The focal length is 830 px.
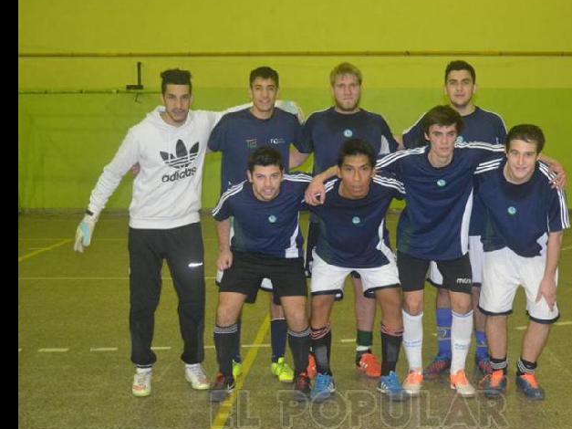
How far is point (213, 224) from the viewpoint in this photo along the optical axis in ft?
46.9

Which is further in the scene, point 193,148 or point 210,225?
point 210,225

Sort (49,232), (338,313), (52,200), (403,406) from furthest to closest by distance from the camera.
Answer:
1. (52,200)
2. (49,232)
3. (338,313)
4. (403,406)

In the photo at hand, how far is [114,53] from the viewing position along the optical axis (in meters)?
15.9

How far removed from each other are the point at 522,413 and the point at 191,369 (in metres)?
2.08

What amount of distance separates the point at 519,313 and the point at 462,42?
9102 millimetres

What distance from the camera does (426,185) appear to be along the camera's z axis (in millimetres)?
5003

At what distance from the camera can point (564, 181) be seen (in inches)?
191

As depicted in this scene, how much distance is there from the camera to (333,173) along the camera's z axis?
5011 mm

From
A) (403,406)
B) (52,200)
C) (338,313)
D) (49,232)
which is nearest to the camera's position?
(403,406)

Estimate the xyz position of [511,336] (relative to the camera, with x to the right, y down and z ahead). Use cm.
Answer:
(180, 98, 655)

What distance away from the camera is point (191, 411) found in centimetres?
492

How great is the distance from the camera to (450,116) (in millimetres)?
4806

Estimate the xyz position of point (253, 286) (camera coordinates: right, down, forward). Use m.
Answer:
(-0.20, 0.44, 5.12)

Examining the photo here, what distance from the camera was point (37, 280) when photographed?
948cm

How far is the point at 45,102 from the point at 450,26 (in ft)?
25.5

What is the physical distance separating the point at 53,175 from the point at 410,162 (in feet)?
41.3

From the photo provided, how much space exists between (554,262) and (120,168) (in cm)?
268

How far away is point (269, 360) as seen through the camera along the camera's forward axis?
5.97 m

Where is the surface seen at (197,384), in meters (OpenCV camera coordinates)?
(-0.55, 1.07, 5.31)

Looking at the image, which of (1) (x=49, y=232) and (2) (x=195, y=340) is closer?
(2) (x=195, y=340)

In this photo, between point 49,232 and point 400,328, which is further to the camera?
point 49,232

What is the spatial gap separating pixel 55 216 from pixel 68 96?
2294 millimetres
